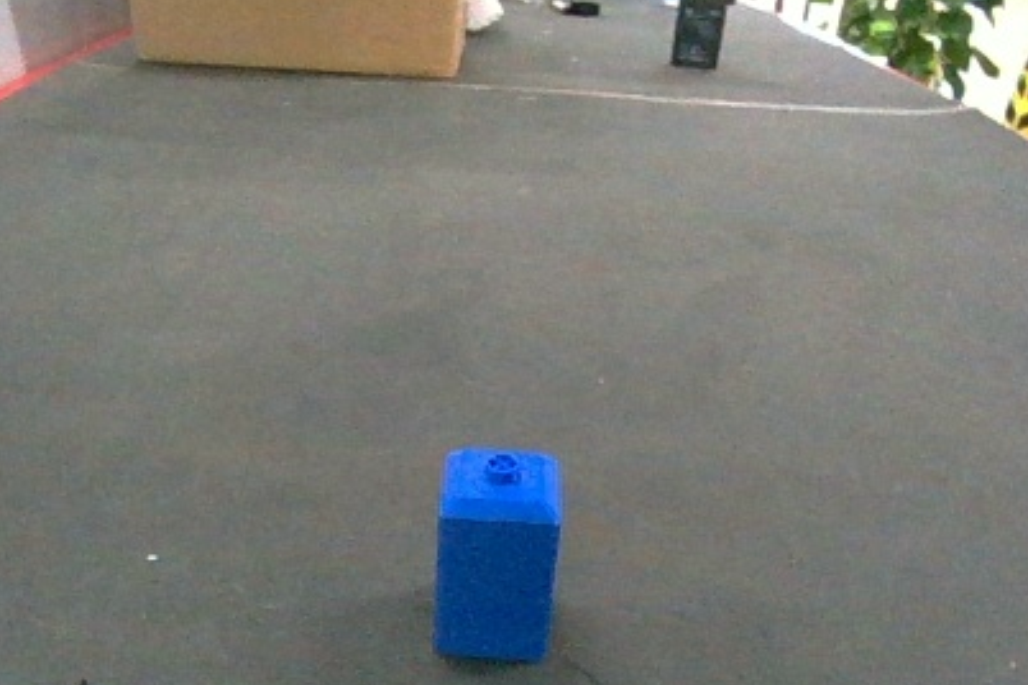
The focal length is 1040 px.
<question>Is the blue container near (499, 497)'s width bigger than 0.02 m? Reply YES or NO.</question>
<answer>YES</answer>
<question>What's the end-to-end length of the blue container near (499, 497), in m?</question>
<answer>about 0.082 m</answer>
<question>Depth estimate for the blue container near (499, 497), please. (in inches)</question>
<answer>about 15.1 in</answer>
